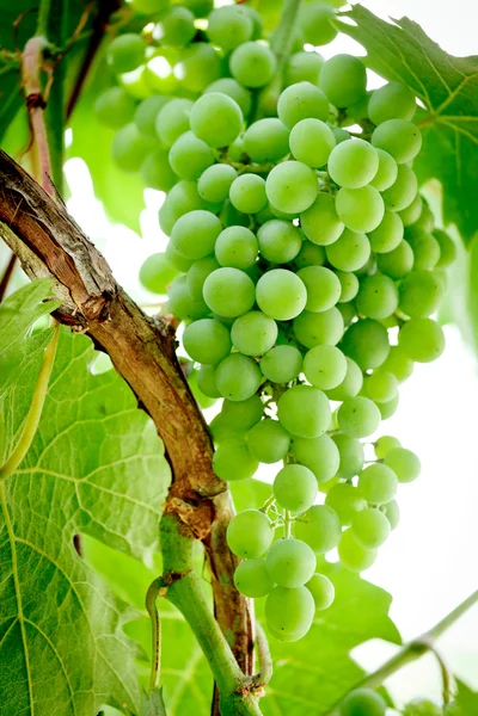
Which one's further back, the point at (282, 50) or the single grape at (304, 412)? point at (282, 50)
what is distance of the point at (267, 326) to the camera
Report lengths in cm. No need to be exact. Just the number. 33
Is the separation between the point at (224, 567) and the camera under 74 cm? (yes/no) Yes.
